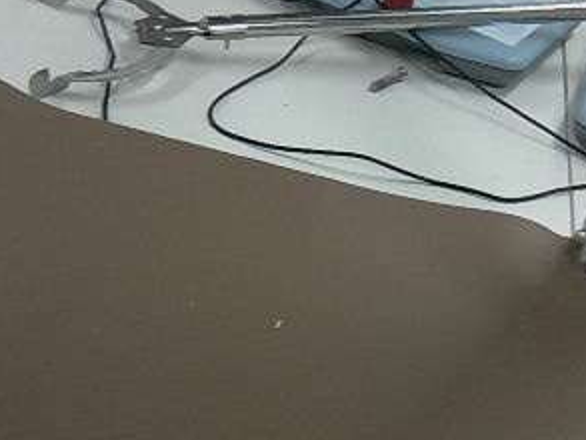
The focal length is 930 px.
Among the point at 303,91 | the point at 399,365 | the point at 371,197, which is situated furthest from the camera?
the point at 303,91

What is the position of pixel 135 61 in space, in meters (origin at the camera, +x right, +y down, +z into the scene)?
(-0.122, -0.123, 0.737)

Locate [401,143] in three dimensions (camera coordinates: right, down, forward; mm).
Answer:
(83, -59, 710)

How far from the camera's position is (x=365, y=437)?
1.110 ft

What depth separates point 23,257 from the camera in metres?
0.386

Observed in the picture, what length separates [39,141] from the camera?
451mm

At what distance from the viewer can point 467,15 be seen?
0.796m

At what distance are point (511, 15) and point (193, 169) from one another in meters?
0.455

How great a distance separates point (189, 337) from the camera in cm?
36.5

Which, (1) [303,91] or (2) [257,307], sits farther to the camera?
(1) [303,91]

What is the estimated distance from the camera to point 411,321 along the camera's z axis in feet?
1.282

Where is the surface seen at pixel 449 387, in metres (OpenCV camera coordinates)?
(0.062, 0.067, 0.364)

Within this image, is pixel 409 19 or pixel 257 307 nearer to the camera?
pixel 257 307

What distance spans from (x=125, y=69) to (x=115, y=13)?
117mm

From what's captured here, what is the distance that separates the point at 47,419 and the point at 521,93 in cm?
58.8

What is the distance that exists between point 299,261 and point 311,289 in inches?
0.75

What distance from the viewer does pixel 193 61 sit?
75.4 centimetres

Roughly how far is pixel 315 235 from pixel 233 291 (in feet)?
0.187

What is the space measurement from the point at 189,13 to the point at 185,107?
15.4 cm

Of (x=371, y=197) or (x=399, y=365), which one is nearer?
(x=399, y=365)

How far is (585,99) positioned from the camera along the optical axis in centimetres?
75.5

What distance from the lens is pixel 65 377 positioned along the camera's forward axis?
341 millimetres

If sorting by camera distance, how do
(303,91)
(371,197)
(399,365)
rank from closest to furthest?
(399,365) < (371,197) < (303,91)
